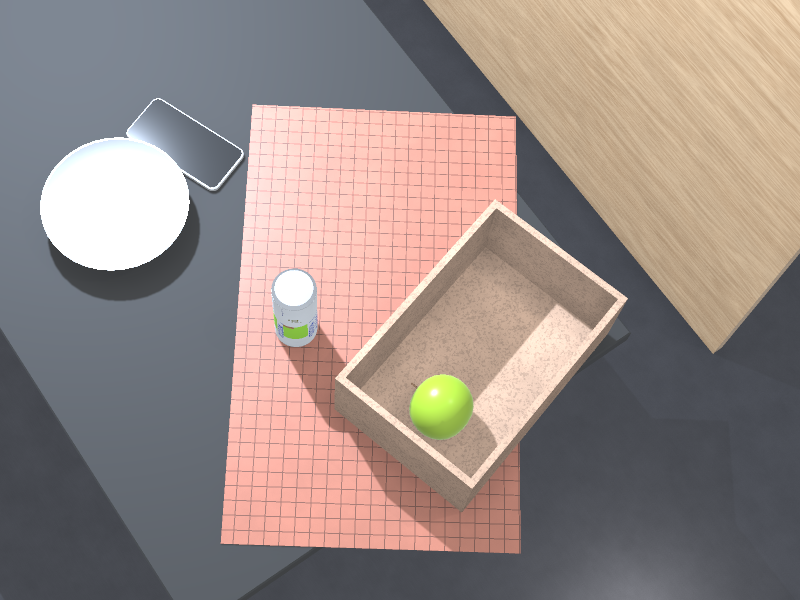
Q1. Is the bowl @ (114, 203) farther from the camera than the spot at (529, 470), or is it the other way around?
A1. The spot at (529, 470).

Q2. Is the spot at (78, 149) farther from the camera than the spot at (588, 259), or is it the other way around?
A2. The spot at (588, 259).

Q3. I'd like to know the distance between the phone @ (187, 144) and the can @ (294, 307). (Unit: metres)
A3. Approx. 0.34 m.

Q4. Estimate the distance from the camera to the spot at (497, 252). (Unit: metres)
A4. Approx. 1.70 m.

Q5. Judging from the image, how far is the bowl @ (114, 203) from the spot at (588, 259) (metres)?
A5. Approx. 0.99 m.

